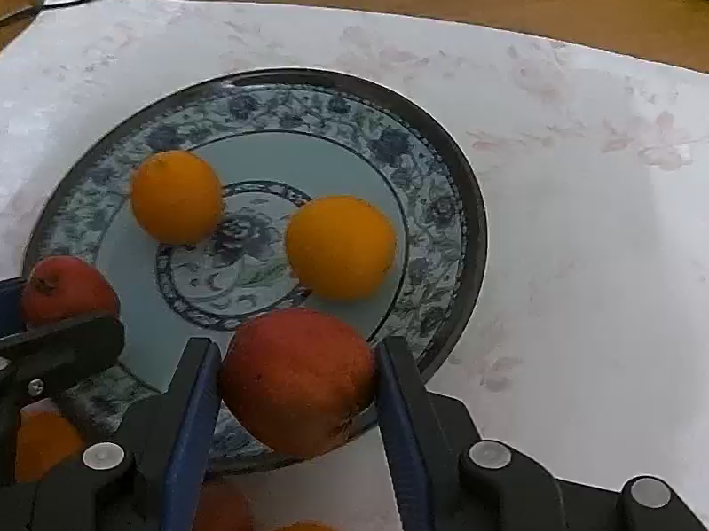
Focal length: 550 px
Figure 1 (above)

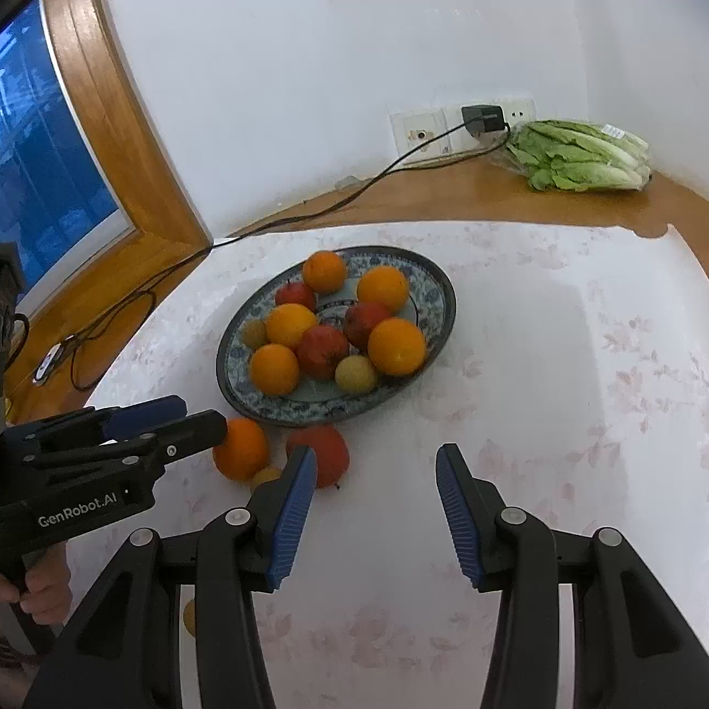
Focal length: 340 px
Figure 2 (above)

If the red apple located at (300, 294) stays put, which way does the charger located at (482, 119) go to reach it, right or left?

Left.

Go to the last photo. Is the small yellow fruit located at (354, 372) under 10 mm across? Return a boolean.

False

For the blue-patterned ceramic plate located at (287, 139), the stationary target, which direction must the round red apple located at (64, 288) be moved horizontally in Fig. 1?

Right.

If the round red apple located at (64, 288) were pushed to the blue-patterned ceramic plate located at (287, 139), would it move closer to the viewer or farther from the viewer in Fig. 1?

Farther.

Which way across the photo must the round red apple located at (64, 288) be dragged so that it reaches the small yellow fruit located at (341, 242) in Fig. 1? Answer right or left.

Right.

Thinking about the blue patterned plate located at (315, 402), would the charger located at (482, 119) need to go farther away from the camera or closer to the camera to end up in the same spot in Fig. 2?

Closer.

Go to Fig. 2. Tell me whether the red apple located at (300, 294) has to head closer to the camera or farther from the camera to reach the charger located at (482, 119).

Farther.

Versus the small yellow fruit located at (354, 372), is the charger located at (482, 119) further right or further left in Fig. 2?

Right.

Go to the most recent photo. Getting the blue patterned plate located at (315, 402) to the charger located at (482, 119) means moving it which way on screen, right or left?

Right.

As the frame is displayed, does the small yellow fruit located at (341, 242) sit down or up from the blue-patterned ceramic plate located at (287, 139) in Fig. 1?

Down.

